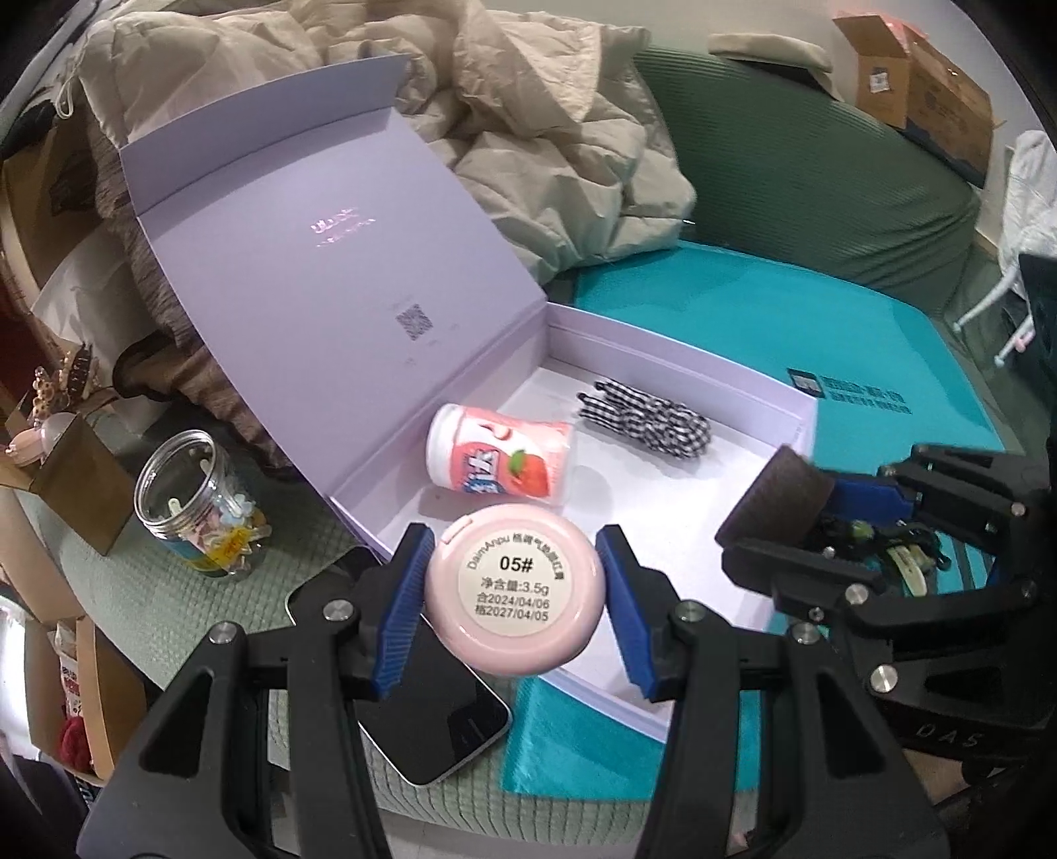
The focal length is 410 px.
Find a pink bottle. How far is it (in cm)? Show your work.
Pixel: (475, 448)
Opposite edges: (427, 442), (571, 466)
Size in the image = √((571 - 427)² + (466 - 442)²) = 146 px
Real size ≈ 8.3 cm
Distance = focal length × real size / size in the image = 410 × 8.3 / 146 = 23.3 cm
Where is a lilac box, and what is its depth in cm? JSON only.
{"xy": [339, 273], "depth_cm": 22.0}
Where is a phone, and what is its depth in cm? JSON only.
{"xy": [442, 717], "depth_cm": 16.7}
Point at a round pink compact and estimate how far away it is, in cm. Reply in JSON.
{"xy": [515, 583], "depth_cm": 9.9}
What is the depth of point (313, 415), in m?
0.20
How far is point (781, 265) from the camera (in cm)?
50.1
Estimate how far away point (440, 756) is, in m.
0.15
